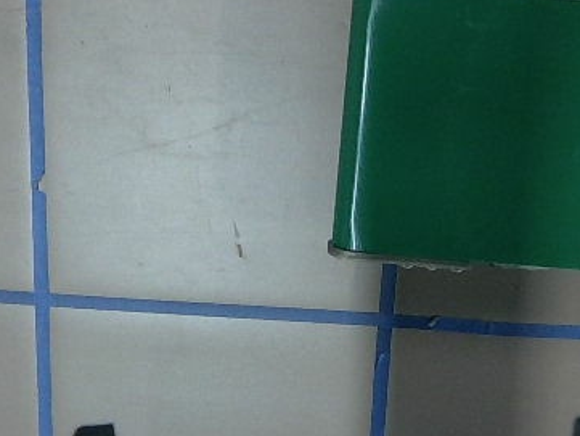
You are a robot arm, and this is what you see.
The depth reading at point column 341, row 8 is 46.1 cm.
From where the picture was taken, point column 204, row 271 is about 51.5 cm away.
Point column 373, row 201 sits 41.8 cm from the camera.
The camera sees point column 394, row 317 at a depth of 51.8 cm.
